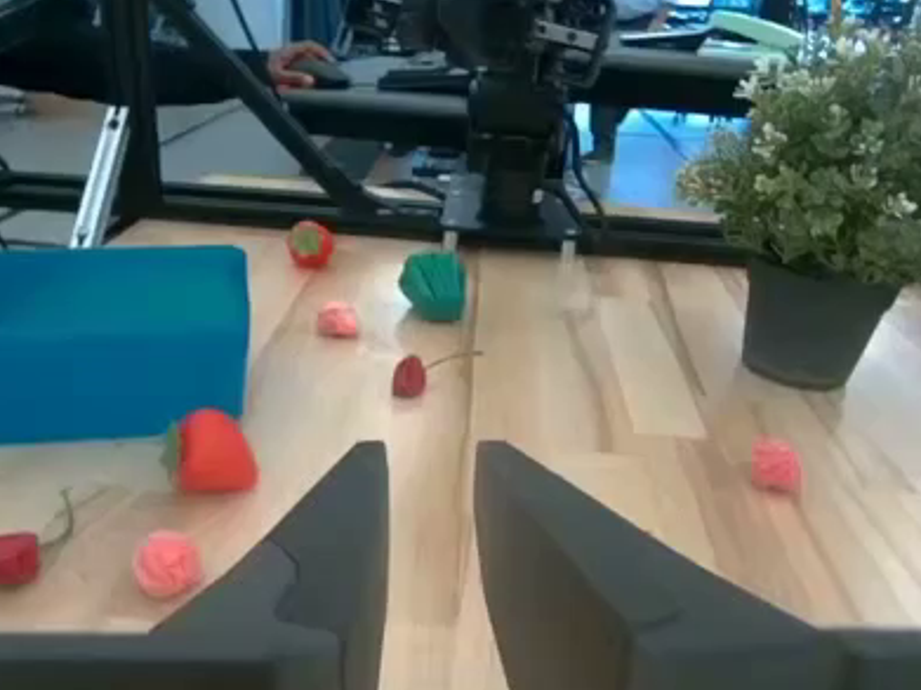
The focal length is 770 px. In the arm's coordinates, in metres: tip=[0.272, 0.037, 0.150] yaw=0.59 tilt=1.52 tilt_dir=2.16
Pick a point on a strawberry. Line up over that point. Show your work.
Strawberry: at (210, 453)
Going straight down, the gripper lands: below the image
Gap right in the image: about -0.084 m
Gap up in the image: about 0.211 m
Image right, in the arm's axes = (cos(yaw), sin(yaw)) = (cos(0.59), sin(0.59)) = (0.831, 0.556)
Image up, in the arm's axes = (-sin(yaw), cos(yaw)) = (-0.556, 0.831)
Move = gap right * image right + gap up * image up = -0.084 * (0.831, 0.556) + 0.211 * (-0.556, 0.831) = (-0.187, 0.129) m
Target = tip + move = (0.272, 0.037) + (-0.187, 0.129) = (0.085, 0.166) m
Distance to move = sqrt((-0.187)^2 + 0.129^2) = 0.227 m
Already lined up (within 0.02 m)? 0.227 >= 0.02, so no
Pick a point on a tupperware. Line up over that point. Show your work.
Tupperware: at (69, 335)
Going straight down, the gripper lands: below the image
Gap right in the image: about -0.154 m
Gap up in the image: about 0.238 m
Image right, in the arm's axes = (cos(yaw), sin(yaw)) = (cos(0.59), sin(0.59)) = (0.831, 0.556)
Image up, in the arm's axes = (-sin(yaw), cos(yaw)) = (-0.556, 0.831)
Move = gap right * image right + gap up * image up = -0.154 * (0.831, 0.556) + 0.238 * (-0.556, 0.831) = (-0.260, 0.112) m
Target = tip + move = (0.272, 0.037) + (-0.260, 0.112) = (0.012, 0.149) m
Distance to move = sqrt((-0.260)^2 + 0.112^2) = 0.283 m
Already lined up (within 0.02 m)? 0.283 >= 0.02, so no
